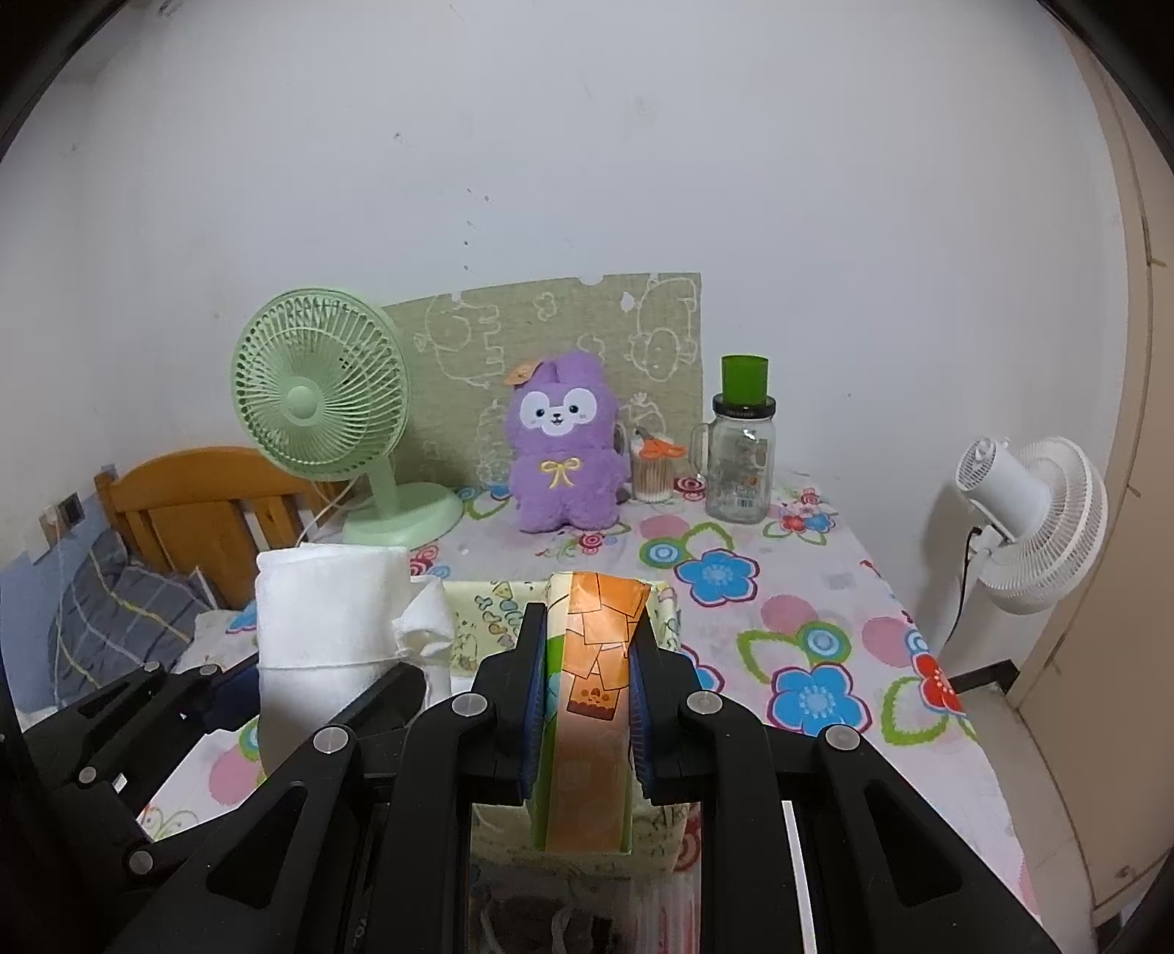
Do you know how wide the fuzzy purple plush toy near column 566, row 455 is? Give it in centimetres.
12.6 centimetres
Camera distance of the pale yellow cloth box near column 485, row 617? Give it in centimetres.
28.7 centimetres
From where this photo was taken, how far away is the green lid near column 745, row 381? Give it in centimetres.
44.1 centimetres
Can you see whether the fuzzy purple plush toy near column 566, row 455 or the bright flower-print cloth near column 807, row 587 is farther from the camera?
the fuzzy purple plush toy
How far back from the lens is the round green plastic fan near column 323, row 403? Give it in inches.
15.2 inches
